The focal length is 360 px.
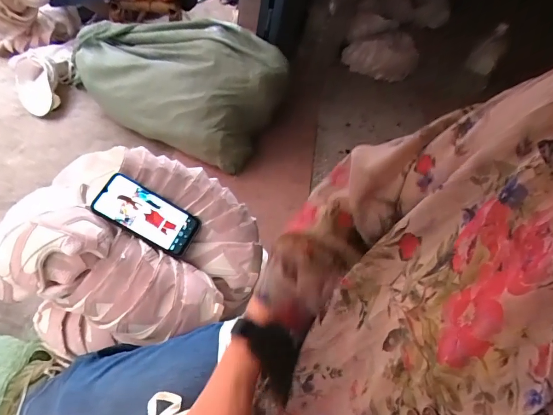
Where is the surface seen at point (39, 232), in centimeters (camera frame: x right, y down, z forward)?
(-33.2, 3.5, 50.3)

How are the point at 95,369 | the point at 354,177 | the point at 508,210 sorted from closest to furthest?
1. the point at 508,210
2. the point at 354,177
3. the point at 95,369

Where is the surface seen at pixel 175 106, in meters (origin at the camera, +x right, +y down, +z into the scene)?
(-0.324, -0.326, 1.151)

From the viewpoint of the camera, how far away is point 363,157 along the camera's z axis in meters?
0.322

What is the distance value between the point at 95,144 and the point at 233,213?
2.990 ft

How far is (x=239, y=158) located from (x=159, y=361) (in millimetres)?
884

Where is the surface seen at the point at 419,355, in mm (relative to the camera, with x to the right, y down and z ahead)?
(88, 91, 221)

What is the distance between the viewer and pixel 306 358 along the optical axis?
1.050 ft

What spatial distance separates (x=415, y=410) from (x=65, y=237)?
1.566 ft

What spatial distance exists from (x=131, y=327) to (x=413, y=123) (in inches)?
58.83

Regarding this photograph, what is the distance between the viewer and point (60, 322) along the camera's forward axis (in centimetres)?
62.8

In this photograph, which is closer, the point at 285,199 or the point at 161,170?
the point at 161,170

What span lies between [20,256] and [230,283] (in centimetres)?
31.8

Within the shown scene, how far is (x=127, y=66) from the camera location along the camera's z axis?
120.8 centimetres

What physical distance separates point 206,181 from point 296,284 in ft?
1.395

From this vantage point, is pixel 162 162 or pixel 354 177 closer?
pixel 354 177

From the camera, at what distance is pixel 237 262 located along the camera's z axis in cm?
64.8

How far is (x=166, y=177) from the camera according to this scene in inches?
25.01

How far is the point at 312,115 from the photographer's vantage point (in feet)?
5.055

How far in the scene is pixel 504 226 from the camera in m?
0.204

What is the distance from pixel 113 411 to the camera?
0.394 meters

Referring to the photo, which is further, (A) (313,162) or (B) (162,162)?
(A) (313,162)

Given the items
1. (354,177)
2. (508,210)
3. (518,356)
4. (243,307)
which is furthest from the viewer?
(243,307)
